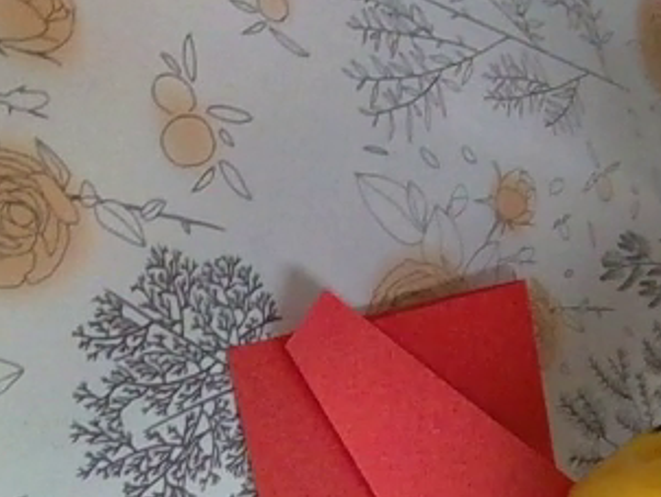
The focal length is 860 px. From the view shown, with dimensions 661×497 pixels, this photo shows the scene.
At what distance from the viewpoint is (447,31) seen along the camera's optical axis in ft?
0.796

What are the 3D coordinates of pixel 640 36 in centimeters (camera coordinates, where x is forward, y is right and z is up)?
(30.5, 11.3, 7.8)

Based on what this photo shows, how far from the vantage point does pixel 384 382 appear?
202mm

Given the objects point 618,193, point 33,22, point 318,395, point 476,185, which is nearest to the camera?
point 33,22

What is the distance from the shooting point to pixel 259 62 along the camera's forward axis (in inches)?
7.94

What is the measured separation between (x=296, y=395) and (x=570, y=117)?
0.458 feet

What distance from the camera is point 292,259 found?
199 mm

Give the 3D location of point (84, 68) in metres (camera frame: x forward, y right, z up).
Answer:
(0.176, -0.048, 0.035)

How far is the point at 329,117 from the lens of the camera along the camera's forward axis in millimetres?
212

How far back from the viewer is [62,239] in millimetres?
168

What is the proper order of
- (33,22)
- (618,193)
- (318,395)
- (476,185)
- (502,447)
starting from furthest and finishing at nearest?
(618,193), (476,185), (502,447), (318,395), (33,22)

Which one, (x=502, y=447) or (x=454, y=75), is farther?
(x=454, y=75)

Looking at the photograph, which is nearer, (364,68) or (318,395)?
(318,395)

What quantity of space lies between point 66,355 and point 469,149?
0.126 m

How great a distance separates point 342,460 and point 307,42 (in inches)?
3.95

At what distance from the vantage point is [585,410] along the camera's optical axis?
0.846 ft

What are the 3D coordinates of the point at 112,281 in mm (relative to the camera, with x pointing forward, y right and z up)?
(173, -42, -7)

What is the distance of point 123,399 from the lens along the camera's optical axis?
171mm

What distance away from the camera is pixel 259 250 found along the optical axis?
194 mm

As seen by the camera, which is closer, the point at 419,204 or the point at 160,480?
the point at 160,480

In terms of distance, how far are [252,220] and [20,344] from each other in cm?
5.7

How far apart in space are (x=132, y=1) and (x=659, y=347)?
206 millimetres
